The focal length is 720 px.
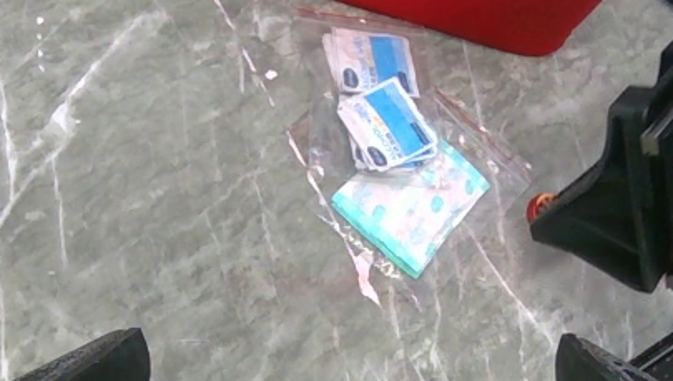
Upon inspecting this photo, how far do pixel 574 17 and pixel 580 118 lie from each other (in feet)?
0.236

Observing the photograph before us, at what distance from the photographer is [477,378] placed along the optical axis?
40.1cm

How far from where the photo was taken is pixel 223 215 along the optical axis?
1.293ft

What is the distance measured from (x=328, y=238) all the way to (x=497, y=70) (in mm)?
186

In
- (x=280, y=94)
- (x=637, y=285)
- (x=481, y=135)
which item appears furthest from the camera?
(x=481, y=135)

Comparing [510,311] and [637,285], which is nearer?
[637,285]

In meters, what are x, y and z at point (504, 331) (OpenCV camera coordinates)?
(0.101, 0.085, 0.419)

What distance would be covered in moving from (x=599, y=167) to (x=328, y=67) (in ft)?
0.630

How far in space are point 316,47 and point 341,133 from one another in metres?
0.061

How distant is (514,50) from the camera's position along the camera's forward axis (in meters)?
0.510

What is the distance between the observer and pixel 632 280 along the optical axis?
0.343 metres

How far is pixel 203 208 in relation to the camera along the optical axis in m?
0.392

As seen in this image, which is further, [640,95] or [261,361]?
[261,361]

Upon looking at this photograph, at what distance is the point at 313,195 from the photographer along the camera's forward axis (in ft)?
1.363

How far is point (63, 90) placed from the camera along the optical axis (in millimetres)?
395

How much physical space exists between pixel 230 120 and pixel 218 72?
3.2cm

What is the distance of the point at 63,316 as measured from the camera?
0.347 m

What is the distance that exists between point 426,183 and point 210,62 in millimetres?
145

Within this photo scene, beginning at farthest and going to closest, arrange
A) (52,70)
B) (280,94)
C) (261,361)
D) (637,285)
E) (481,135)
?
(481,135) → (280,94) → (52,70) → (261,361) → (637,285)

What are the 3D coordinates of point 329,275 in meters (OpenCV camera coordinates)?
(-0.003, 0.048, 0.398)

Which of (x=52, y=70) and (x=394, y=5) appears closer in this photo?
(x=52, y=70)

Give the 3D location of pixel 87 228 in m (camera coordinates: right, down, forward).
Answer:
(-0.124, 0.020, 0.368)

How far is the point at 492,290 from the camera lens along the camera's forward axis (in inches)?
16.84
